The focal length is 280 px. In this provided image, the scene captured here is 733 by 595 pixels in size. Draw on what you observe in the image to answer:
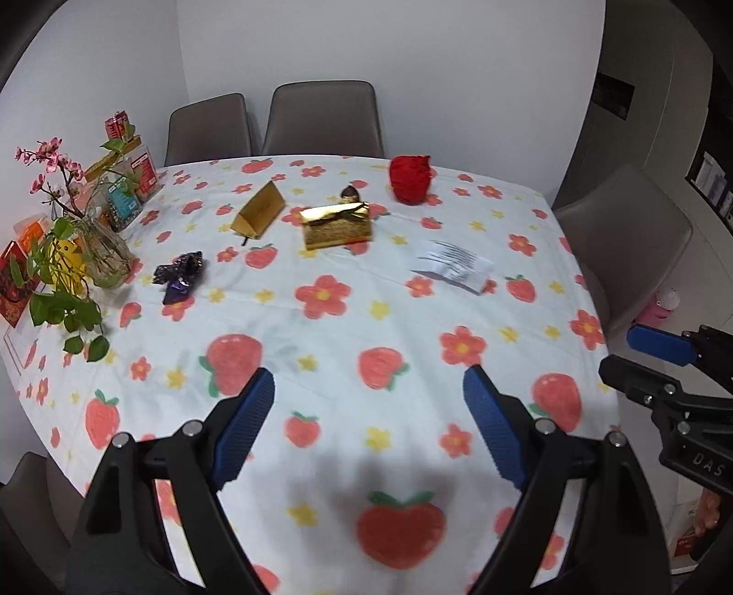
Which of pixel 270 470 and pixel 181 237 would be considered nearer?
pixel 270 470

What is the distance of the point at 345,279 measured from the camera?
365 millimetres

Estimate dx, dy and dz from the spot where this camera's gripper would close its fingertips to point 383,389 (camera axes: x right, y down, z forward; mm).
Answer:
(16, 59, 143)

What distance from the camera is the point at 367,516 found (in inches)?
7.58

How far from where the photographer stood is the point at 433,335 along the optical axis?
314 millimetres

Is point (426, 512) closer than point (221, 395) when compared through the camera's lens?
Yes

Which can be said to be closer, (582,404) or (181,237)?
(582,404)

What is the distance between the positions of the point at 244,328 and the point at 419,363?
0.21 m

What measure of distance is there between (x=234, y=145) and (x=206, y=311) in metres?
0.91

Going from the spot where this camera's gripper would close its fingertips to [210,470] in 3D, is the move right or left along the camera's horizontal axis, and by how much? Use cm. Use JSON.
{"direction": "left", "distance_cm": 4.5}

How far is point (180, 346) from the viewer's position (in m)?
0.29

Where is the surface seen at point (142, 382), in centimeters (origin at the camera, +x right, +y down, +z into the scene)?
(-28.2, 10.8, 25.5)

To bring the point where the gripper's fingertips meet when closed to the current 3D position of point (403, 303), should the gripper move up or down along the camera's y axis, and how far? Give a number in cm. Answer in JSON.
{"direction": "up", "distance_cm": 2.7}

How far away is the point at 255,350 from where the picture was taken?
0.973ft

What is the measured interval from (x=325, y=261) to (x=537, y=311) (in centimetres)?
30.5

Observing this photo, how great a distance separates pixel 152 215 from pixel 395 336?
60.0 cm

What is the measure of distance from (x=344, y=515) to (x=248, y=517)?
91 mm

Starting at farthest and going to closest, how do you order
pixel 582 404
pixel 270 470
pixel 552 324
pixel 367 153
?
pixel 367 153, pixel 552 324, pixel 582 404, pixel 270 470

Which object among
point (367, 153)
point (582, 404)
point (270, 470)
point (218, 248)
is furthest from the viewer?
point (367, 153)

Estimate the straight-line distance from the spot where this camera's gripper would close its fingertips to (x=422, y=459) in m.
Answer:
0.16

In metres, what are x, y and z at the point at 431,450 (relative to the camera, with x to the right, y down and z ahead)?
(0.061, 0.146, 0.233)

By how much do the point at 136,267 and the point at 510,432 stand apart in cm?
56.9

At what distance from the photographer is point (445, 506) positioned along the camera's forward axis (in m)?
0.20

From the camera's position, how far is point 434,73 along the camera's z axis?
765 millimetres

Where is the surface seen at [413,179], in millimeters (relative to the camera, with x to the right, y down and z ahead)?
(75, -194, 430)

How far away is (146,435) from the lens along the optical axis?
0.706 ft

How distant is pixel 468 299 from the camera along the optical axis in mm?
347
